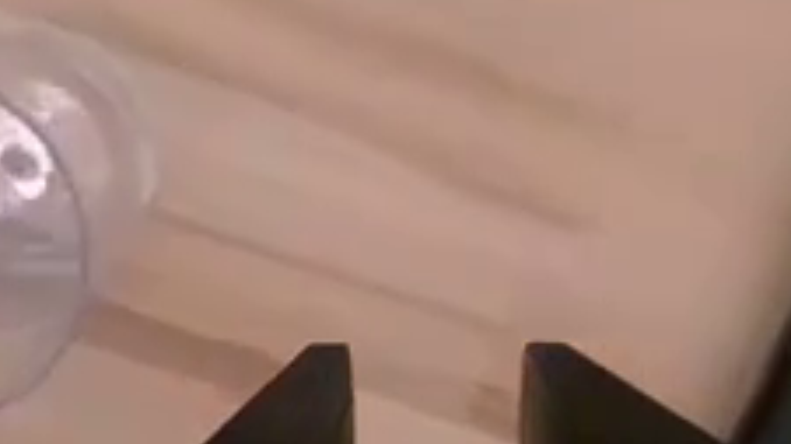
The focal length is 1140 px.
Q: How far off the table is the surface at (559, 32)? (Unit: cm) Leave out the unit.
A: 0.0
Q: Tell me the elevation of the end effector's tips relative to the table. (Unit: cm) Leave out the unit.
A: 18.1
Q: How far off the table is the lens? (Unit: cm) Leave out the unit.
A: 28.4
